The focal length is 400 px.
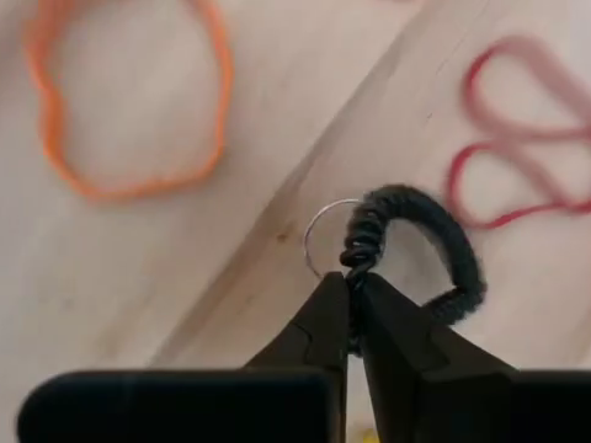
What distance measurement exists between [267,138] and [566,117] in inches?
4.34

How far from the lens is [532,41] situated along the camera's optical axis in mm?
134

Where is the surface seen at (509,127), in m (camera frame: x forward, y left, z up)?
(0.135, -0.075, 0.033)

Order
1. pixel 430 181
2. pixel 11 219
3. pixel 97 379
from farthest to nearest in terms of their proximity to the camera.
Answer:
1. pixel 430 181
2. pixel 11 219
3. pixel 97 379

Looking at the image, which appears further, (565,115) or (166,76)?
(565,115)

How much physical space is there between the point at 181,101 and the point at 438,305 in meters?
0.098

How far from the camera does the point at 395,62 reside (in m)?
0.124

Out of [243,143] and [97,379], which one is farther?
[243,143]

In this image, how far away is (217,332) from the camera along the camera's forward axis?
12.1 cm

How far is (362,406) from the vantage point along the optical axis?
13.3cm

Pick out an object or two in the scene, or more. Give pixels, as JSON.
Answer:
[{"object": "black coil band", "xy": [431, 246]}]

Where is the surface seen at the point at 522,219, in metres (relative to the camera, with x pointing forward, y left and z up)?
(0.140, -0.082, 0.001)

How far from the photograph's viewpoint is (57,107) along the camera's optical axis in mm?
107

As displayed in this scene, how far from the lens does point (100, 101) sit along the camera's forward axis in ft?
0.356

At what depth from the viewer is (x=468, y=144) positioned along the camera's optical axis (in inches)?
5.20

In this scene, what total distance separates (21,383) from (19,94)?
0.077m

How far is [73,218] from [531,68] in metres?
0.154

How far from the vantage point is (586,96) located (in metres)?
0.141
